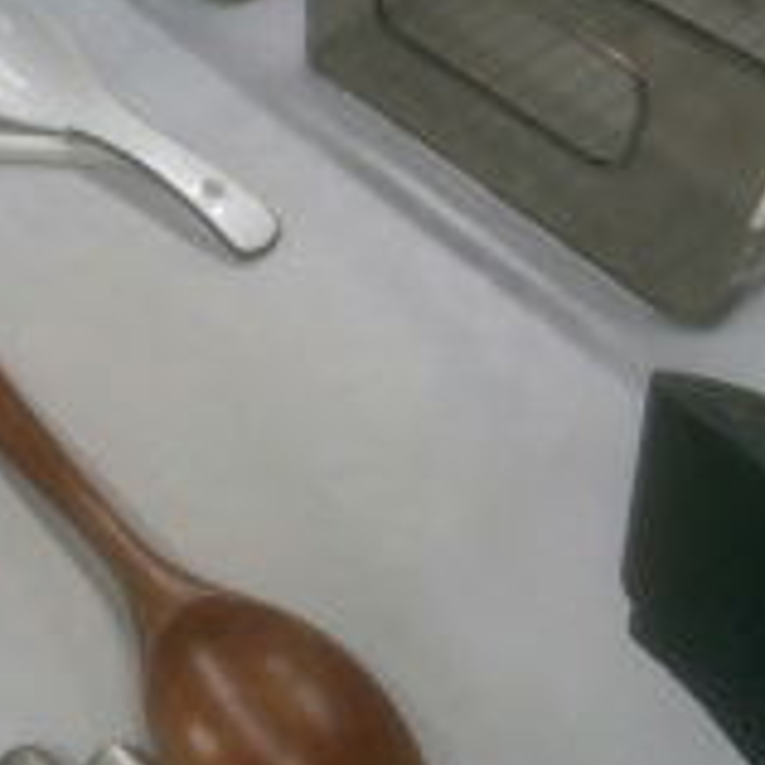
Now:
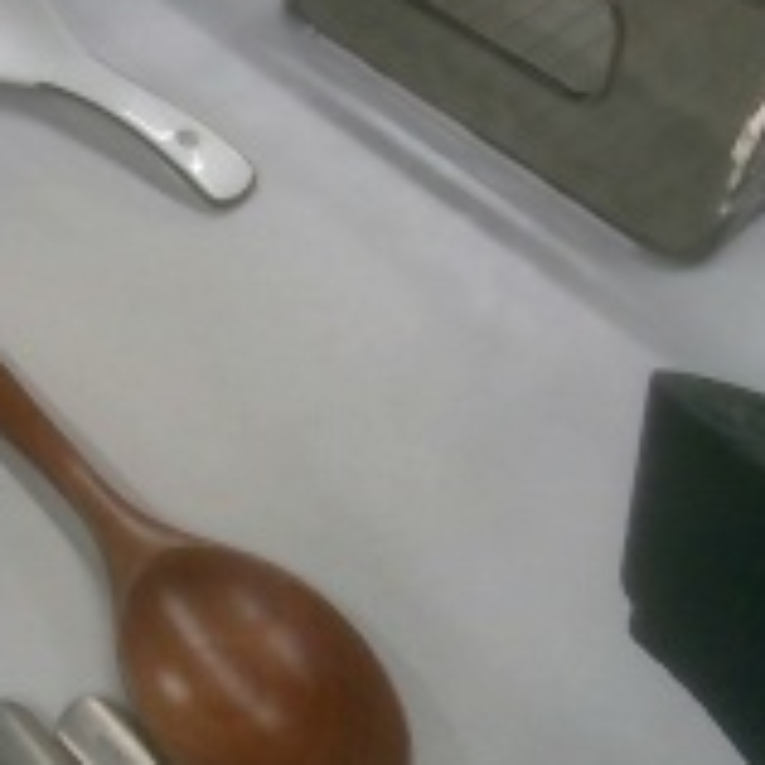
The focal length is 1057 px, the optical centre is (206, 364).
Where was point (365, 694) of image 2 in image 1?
[389, 750]
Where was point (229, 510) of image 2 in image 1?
[252, 560]
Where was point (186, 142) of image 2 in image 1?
[211, 193]
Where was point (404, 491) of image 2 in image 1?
[423, 545]
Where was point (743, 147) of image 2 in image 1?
[760, 219]
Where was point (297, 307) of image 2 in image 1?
[319, 359]
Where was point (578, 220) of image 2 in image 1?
[594, 280]
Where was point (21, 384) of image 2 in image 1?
[47, 429]
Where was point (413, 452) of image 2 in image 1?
[433, 507]
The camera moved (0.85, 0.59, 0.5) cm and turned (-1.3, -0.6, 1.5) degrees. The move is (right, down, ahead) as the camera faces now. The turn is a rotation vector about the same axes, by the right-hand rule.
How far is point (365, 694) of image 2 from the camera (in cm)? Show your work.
Same point in image 1: (389, 750)
Lens distortion: small
Corrected for the turn = (389, 750) rotated by (1.3, 0.6, -1.5) degrees = (409, 719)
Shift in x = 409 - 365 = 44 px
Pixels from centre = 409 - 206 = 203 px
Depth = (focal length × move right - pixels from centre × move ahead) / shift = (1057 × 0.85 - 203 × 0.5) / 44 = (898.45 - 101.5) / 44 = 796.95 / 44 = 18.1 cm
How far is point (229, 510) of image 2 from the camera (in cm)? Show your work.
Same point in image 1: (252, 560)
Lens distortion: small
Corrected for the turn = (252, 560) rotated by (1.3, 0.6, -1.5) degrees = (268, 534)
Shift in x = 268 - 229 = 39 px
Pixels from centre = 268 - 206 = 62 px
Depth = (focal length × move right - pixels from centre × move ahead) / shift = (1057 × 0.85 - 62 × 0.5) / 39 = (898.45 - 31) / 39 = 867.45 / 39 = 22.2 cm
